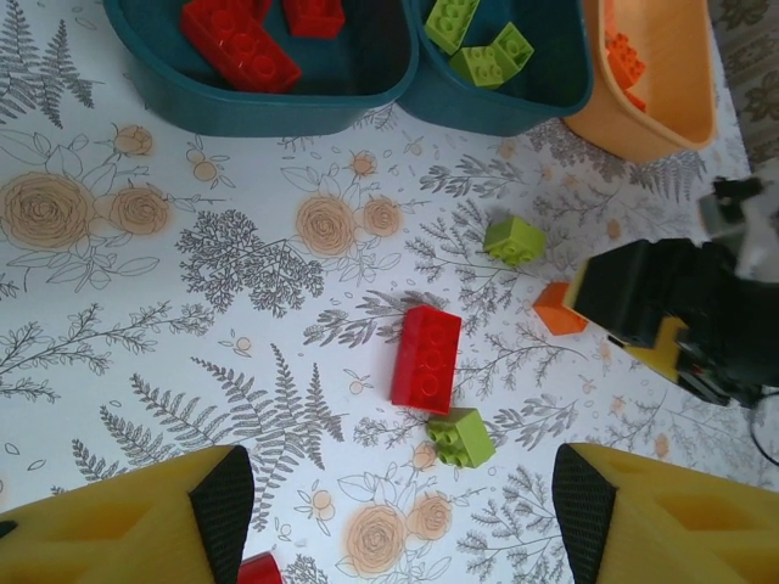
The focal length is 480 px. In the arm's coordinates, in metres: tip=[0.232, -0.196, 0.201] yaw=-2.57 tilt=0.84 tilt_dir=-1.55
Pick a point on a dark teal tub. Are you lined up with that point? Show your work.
Dark teal tub: at (244, 116)
Going straight down, the gripper lands at: (225, 431)
Error right in the picture ≈ -0.010 m (as if seen from straight overhead; perspective puts the point's pixel right of the landing spot)
Error up in the picture ≈ 0.159 m
Picture right, in the arm's axes = (cos(yaw), sin(yaw)) = (cos(-2.57), sin(-2.57)) = (-0.841, -0.541)
Picture up, in the arm's axes = (-sin(yaw), cos(yaw)) = (0.541, -0.841)
Move = error right × picture right + error up × picture up = -0.010 × (-0.841, -0.541) + 0.159 × (0.541, -0.841) = (0.094, -0.128) m
Goal = tip + move = (0.232, -0.196) + (0.094, -0.128) = (0.326, -0.324) m
Distance to move = √(0.094² + (-0.128)²) = 0.159 m
Lined up (within 0.02 m)? 0.159 ≥ 0.02, so no
